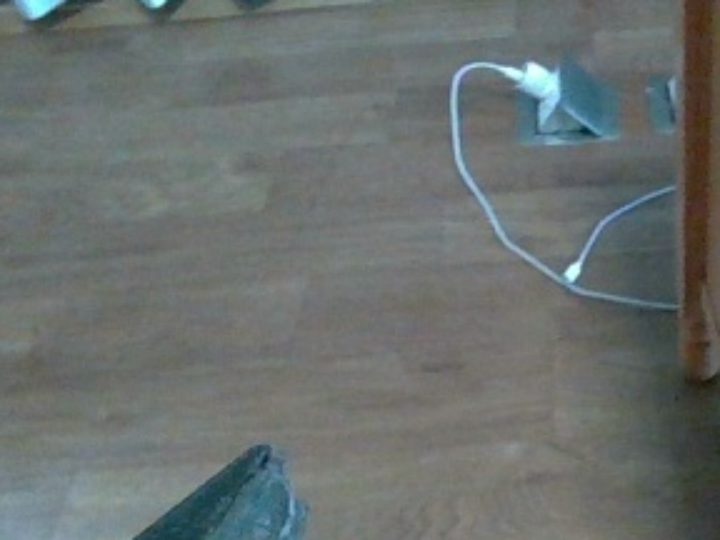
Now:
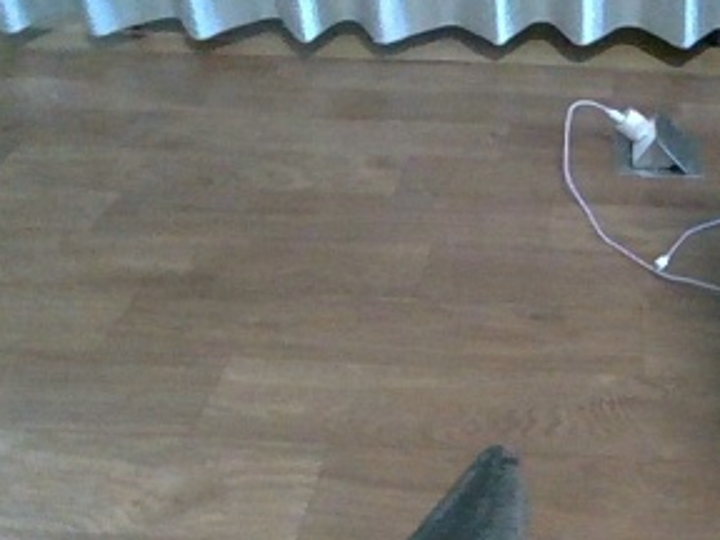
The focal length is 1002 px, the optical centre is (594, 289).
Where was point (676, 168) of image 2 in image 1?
[587, 131]
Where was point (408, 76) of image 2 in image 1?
[279, 34]
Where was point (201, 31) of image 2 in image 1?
[32, 8]
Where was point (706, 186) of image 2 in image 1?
[621, 151]
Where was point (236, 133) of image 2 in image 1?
[82, 144]
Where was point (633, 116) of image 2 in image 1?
[533, 70]
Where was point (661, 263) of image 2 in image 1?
[571, 273]
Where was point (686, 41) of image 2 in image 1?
out of view
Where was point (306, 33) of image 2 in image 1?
out of view
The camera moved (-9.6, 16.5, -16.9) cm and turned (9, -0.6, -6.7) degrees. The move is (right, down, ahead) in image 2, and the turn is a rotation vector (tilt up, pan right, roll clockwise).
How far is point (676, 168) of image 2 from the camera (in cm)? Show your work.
In image 1: (587, 131)
Lens distortion: small
Corrected for the turn = (587, 131) rotated by (-9, 0.6, 6.7) degrees = (607, 290)
Disparity in y = 290 - 168 = 122 px
Pixels from centre = 290 - 289 = 1 px
Depth = (focal length * move down - pixels from centre * move ahead) / disparity = (1002 * 16.5 - 1 * (-16.9)) / 122 = (16533 - (-16.9)) / 122 = 16549.9 / 122 = 135.7 cm
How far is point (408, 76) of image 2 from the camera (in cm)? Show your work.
In image 1: (279, 34)
Lens distortion: small
Corrected for the turn = (279, 34) rotated by (-9, 0.6, 6.7) degrees = (321, 164)
Disparity in y = 164 - 76 = 88 px
Pixels from centre = 164 - 289 = -125 px
Depth = (focal length * move down - pixels from centre * move ahead) / disparity = (1002 * 16.5 - (-125) * (-16.9)) / 88 = (16533 - 2112.5) / 88 = 14420.5 / 88 = 163.9 cm
